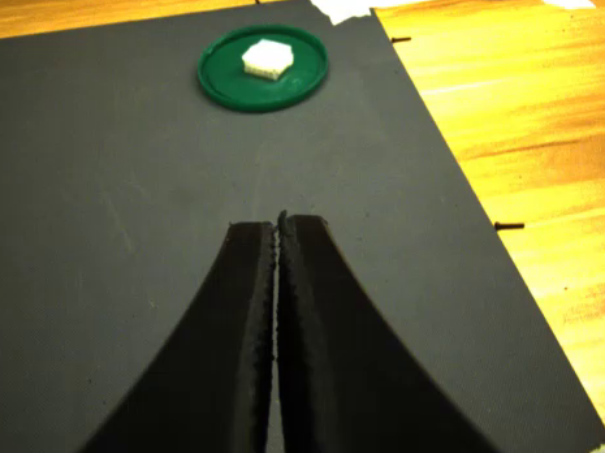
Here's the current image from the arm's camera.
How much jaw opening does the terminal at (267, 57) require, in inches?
1.0
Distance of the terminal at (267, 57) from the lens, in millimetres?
422
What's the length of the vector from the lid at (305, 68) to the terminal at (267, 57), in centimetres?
2.1
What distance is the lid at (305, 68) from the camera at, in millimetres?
421
